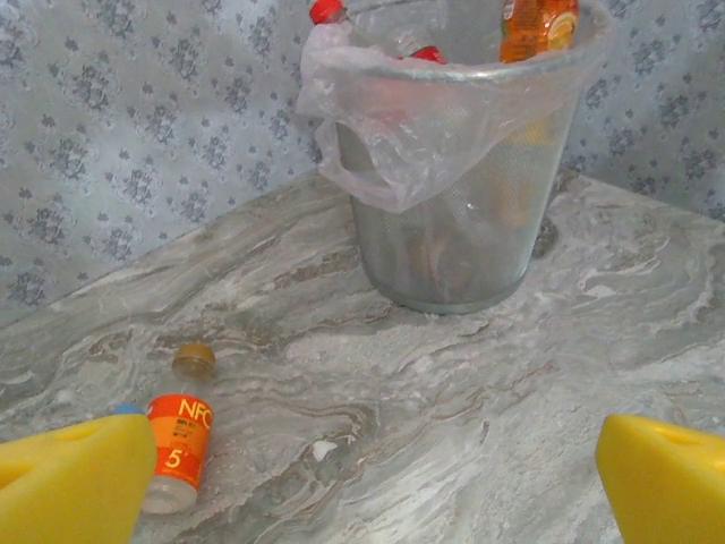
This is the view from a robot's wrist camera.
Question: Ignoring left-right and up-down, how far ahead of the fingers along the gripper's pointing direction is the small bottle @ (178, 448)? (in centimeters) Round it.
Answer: 19

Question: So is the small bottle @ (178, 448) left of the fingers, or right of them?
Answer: left

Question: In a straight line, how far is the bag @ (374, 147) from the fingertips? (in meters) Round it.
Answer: 0.28

